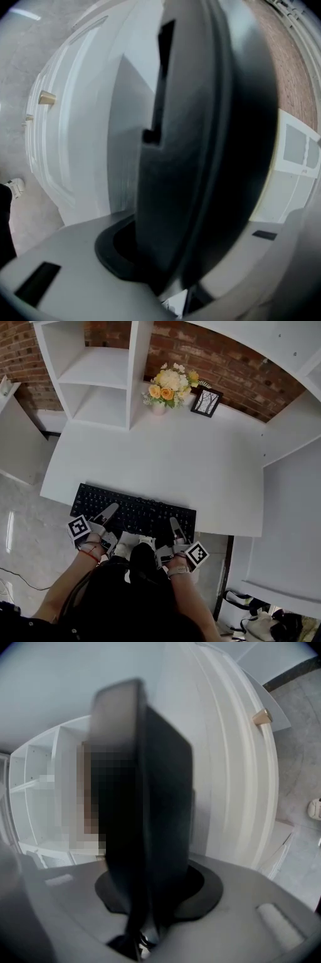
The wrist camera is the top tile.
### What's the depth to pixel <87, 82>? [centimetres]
around 6.6 cm

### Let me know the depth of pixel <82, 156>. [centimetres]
around 7.6 cm

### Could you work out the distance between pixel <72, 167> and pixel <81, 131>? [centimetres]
around 3.6 cm

